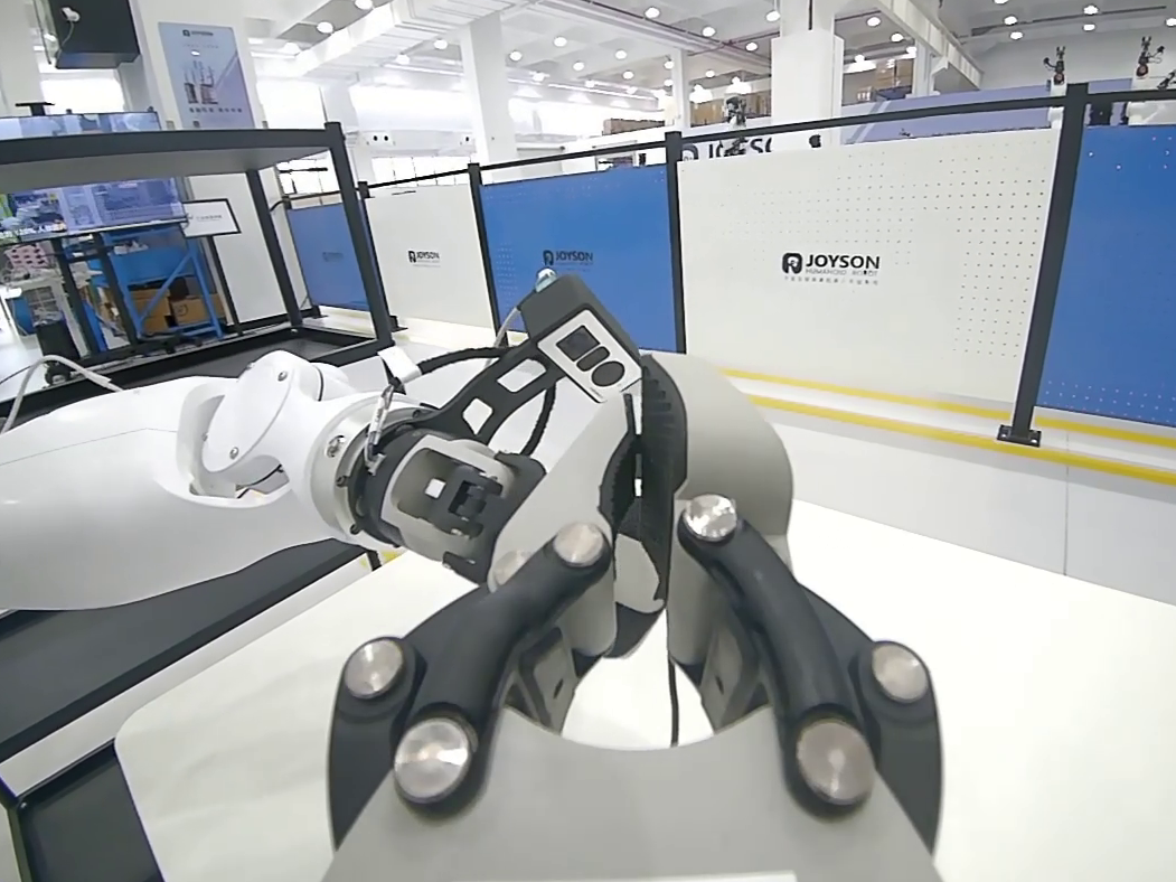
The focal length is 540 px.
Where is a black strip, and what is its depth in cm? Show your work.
Position in the image: (1019, 431)
Edge pixels: (1018, 442), (1069, 85)
Size in the image = sqrt((1069 - 1018)^2 + (442 - 85)^2) = 361 px
True size ≈ 108.5 cm
Distance from the camera = focal length * true size / size in the image = 540 * 108.5 / 361 = 162.3 cm
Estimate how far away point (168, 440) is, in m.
0.28
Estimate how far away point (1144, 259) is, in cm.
145.7
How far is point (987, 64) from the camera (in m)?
6.23
